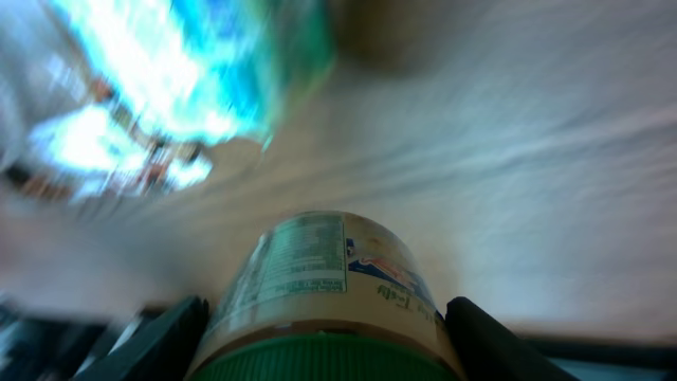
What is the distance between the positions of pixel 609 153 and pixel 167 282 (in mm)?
407

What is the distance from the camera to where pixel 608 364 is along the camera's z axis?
25.5 centimetres

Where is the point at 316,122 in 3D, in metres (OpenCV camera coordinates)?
(-0.010, -0.035, 0.183)

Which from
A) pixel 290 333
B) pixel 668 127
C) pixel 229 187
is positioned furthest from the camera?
pixel 229 187

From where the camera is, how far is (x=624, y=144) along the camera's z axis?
0.149m

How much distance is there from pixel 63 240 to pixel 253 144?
12.44 inches

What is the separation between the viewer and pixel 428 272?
249 millimetres

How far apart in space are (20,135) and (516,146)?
0.263 m

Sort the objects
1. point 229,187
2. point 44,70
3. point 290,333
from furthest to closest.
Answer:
point 229,187
point 44,70
point 290,333

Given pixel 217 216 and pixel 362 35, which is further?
pixel 217 216

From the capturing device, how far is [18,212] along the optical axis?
1.166 feet

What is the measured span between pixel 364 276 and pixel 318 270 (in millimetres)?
10

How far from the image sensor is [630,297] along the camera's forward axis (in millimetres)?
214

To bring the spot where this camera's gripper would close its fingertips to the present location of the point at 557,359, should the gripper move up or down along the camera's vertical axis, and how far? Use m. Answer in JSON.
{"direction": "down", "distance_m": 0.104}

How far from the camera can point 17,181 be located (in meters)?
0.230

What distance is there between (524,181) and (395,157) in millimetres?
67

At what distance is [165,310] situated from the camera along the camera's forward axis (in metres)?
0.451

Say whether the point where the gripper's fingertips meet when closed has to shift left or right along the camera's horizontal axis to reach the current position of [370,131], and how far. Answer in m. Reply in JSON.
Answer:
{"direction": "right", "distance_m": 0.019}

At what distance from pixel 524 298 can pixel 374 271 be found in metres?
0.214

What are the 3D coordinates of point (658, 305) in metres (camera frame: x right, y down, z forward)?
(0.201, 0.073, 0.212)

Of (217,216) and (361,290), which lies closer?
(361,290)

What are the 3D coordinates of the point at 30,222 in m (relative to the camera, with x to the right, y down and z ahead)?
(-0.328, 0.037, 0.365)

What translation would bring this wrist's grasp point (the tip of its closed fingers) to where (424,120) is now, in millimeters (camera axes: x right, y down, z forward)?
(44, -68, 72)

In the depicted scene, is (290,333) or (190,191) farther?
(190,191)

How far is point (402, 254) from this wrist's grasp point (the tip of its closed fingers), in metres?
0.025

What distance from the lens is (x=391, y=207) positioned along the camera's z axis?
0.699 ft

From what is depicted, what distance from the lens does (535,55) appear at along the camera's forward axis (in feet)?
0.441
